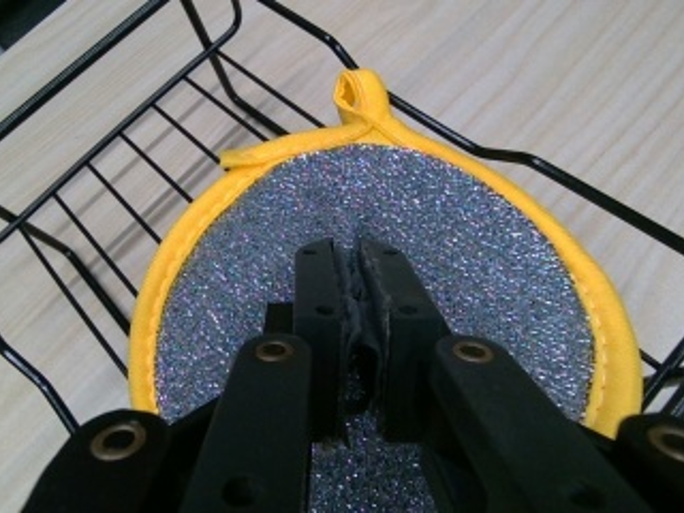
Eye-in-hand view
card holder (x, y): Not visible.
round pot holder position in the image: [449, 246]
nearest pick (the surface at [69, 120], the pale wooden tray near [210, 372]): Not visible.
